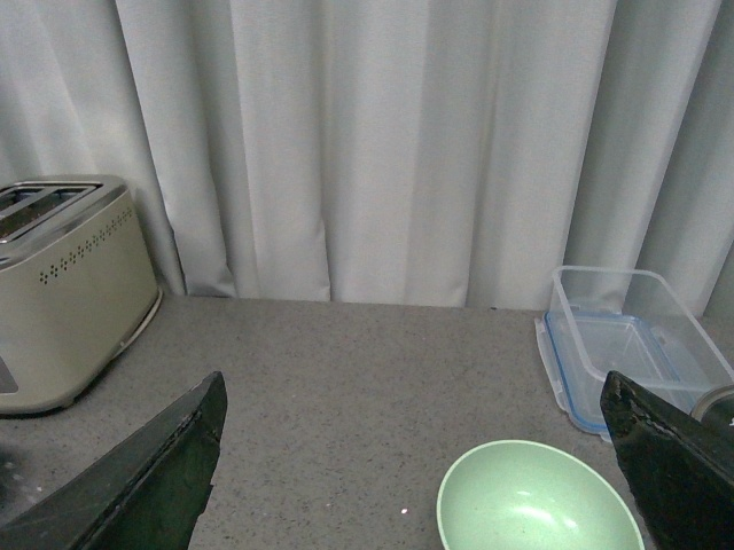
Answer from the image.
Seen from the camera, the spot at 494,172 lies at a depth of 0.558 m.
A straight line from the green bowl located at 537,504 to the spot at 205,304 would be 0.483 m long.
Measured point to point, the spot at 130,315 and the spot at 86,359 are 0.091 m apart.
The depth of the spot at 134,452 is 0.073 m.
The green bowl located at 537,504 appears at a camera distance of 0.365 m.
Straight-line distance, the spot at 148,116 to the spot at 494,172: 0.410 m.
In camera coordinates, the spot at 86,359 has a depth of 0.485 m.
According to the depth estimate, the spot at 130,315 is 0.566 m from the camera.
